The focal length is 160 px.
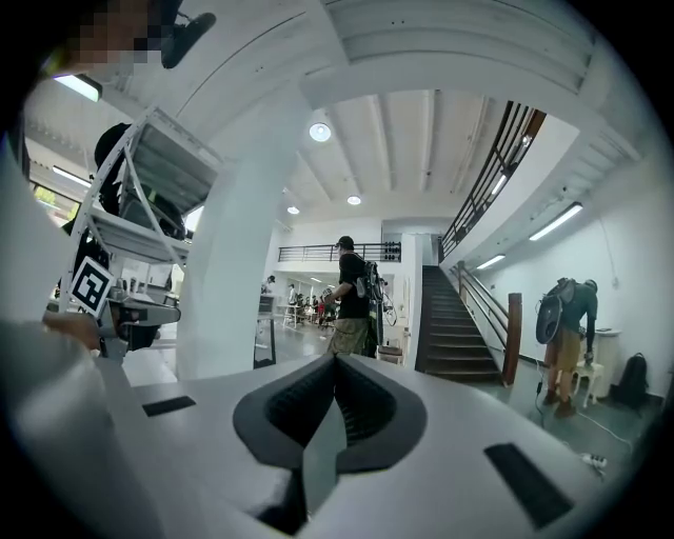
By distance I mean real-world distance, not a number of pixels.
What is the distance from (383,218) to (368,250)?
1556mm

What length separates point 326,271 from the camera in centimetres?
666.3

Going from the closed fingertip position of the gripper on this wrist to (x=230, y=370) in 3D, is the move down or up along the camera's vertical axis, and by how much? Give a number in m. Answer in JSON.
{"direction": "down", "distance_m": 0.324}

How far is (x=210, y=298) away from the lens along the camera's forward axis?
0.433 meters

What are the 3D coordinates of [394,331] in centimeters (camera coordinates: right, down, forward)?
(86.3, 92.8, 229.7)

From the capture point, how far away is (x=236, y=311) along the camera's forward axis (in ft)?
1.731

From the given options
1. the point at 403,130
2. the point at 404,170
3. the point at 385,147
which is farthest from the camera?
the point at 404,170

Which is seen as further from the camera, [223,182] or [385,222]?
[385,222]

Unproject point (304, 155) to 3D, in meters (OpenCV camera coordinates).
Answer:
(-1.178, -4.066, 4.788)

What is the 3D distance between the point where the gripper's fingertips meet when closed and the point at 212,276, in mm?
526

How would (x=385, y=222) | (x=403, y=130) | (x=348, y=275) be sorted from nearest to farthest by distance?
(x=348, y=275) < (x=403, y=130) < (x=385, y=222)

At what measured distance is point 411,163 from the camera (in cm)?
496.6

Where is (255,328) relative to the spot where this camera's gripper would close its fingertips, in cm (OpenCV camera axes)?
(-34.5, 19.3, 50.1)

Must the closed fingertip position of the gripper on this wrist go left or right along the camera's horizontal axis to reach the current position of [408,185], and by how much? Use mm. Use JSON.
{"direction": "right", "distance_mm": 3003}

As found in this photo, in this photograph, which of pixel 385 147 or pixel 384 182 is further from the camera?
pixel 384 182

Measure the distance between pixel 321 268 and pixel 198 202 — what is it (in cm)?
587.5

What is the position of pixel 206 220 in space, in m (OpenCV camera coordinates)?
(-0.501, -0.193, 0.488)

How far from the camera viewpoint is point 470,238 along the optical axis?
10.125ft

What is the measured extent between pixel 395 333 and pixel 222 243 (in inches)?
96.60

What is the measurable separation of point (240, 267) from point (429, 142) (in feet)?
20.345

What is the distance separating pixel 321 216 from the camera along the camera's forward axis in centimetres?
721.2

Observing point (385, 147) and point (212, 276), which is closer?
point (212, 276)

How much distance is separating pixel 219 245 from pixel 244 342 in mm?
387

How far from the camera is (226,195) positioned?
474 mm

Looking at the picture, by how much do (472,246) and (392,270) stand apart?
10.963ft

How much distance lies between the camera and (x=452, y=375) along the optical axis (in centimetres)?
171.4

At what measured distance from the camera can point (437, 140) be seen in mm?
3757
